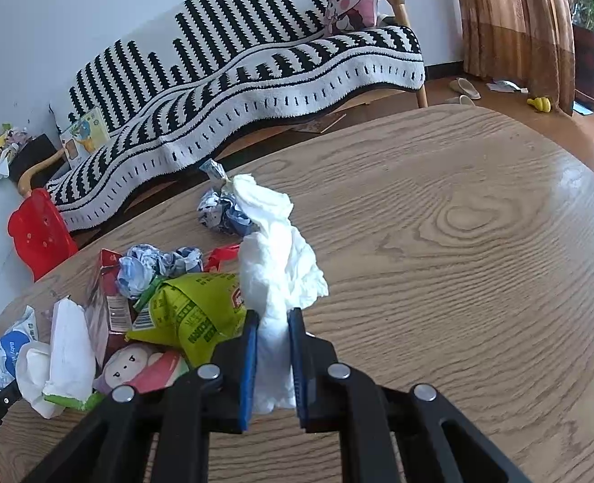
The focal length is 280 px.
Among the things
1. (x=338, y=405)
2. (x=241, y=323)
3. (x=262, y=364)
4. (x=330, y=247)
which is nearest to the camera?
(x=338, y=405)

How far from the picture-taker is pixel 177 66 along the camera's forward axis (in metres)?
1.017

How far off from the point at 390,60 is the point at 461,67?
4.461 ft

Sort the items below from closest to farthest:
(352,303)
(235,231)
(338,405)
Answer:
(338,405), (352,303), (235,231)

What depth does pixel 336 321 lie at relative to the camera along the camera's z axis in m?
0.170

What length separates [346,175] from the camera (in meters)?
0.270

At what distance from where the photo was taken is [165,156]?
0.759m

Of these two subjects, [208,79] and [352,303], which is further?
[208,79]

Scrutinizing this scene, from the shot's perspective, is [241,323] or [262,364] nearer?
[262,364]

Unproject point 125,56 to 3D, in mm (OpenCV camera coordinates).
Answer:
(-815, -931, 950)

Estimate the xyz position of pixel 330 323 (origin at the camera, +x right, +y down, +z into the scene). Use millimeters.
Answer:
(21, 51, 170)

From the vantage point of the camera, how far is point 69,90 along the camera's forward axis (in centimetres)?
94.7

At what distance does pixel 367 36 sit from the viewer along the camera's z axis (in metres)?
0.703

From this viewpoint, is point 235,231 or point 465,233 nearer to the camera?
point 465,233

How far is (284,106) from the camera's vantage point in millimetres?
750

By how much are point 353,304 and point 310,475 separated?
10.9 centimetres

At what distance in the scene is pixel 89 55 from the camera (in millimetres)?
911

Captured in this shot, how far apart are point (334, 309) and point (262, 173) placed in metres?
0.201

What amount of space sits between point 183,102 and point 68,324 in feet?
2.646

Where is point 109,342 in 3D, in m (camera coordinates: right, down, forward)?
(-0.134, 0.073, 0.158)

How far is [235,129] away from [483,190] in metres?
0.733

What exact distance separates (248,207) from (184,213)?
211mm

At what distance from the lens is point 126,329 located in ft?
0.530
